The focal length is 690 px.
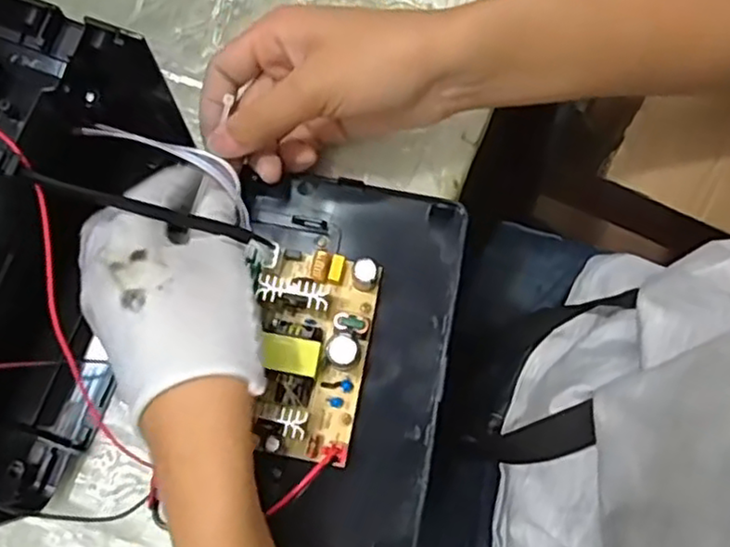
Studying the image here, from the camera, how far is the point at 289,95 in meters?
0.311

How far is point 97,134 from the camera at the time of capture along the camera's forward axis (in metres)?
0.325

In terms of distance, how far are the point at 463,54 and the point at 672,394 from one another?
0.584 feet

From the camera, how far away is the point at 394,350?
1.153ft

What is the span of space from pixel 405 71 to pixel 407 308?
0.118 meters

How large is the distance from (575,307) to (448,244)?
0.187m

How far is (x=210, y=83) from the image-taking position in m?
0.336

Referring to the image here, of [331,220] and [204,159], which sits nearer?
[204,159]

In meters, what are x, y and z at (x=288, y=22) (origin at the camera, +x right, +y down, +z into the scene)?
(-0.036, -0.119, 0.324)

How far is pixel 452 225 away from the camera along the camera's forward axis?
364mm

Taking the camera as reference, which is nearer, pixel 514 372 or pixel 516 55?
pixel 516 55

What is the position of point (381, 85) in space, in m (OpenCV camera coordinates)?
(0.007, -0.084, 0.308)

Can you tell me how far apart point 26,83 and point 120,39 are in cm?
6.1

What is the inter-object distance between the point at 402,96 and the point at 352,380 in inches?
5.42

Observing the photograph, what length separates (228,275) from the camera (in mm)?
289

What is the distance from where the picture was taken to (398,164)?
0.385m

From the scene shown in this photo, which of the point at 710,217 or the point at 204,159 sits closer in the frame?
the point at 204,159

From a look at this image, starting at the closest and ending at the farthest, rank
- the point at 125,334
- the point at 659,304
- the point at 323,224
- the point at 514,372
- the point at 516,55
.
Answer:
the point at 125,334, the point at 516,55, the point at 323,224, the point at 659,304, the point at 514,372

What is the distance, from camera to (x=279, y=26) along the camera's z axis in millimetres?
325

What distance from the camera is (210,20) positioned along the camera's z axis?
1.307 ft

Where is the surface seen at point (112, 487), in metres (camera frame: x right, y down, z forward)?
(-0.128, 0.108, 0.344)

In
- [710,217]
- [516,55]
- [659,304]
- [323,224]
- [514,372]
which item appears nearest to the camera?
[516,55]

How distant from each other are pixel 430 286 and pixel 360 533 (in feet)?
0.420
